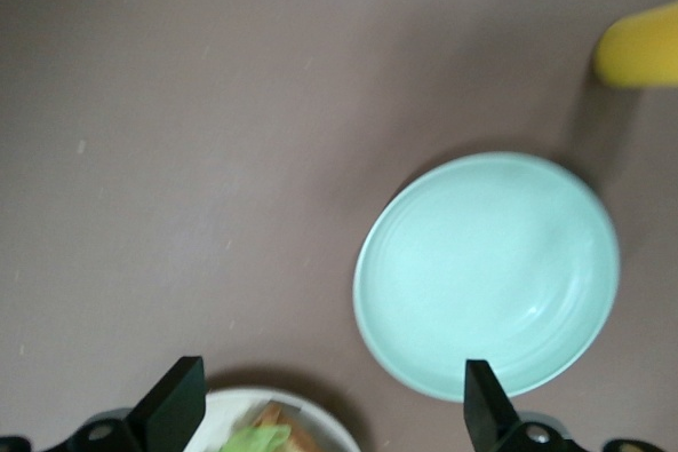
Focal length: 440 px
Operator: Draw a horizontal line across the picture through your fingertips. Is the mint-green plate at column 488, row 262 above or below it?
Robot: In the picture, the mint-green plate at column 488, row 262 is above the fingertips.
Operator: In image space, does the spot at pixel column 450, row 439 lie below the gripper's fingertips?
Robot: Yes.
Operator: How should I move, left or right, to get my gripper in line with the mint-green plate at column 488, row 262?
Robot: Going by the photo, right.
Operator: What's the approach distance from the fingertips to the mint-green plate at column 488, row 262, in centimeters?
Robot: About 18.3 centimeters along the axis.
